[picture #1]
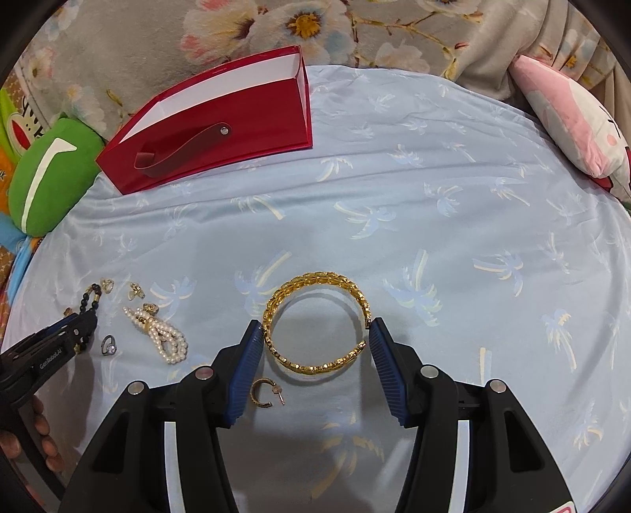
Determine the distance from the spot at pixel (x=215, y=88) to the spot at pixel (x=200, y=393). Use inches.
20.8in

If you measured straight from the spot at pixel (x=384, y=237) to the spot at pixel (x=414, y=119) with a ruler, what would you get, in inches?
10.2in

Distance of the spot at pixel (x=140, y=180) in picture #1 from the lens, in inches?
11.0in

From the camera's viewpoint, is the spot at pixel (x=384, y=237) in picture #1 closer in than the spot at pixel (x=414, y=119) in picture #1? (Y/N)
Y

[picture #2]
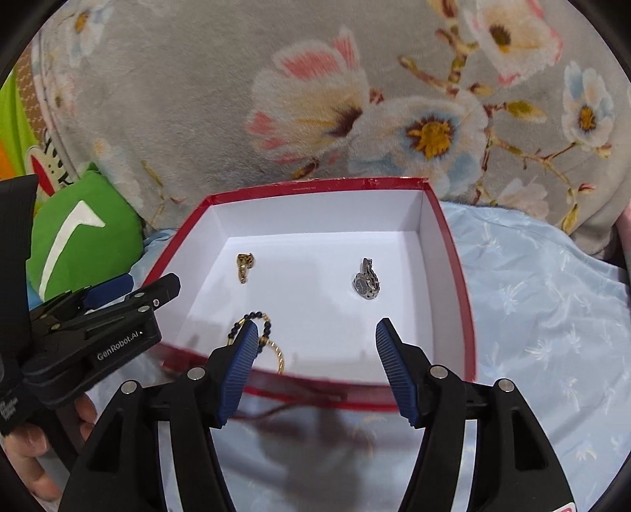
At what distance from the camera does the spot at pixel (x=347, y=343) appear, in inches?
9.7in

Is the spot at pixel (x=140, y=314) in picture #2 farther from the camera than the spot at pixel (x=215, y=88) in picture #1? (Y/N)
N

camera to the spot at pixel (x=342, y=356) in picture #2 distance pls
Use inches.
9.3in

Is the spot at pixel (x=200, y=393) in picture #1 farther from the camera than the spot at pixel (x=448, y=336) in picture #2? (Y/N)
N

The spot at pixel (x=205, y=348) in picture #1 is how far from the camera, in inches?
5.6in

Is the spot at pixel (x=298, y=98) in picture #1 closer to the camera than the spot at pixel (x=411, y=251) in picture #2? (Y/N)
Y

